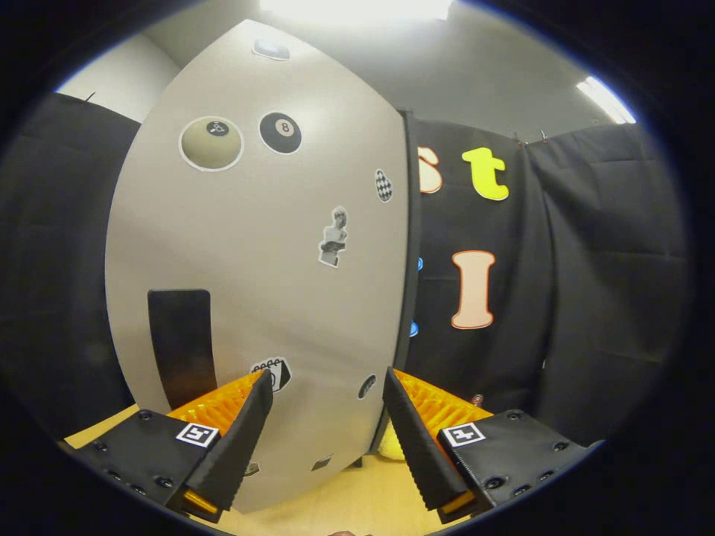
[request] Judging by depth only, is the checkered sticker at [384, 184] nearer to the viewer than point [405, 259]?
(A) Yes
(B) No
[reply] (A)
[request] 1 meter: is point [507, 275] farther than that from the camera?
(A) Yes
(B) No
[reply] (B)
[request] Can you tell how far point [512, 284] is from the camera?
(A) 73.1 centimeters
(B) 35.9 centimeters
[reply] (A)
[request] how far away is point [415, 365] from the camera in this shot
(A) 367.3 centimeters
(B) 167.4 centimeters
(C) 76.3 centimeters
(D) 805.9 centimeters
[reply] (C)
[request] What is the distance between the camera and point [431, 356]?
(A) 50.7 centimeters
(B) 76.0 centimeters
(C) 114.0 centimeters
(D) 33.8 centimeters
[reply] (B)
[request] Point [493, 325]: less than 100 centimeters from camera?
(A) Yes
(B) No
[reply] (A)
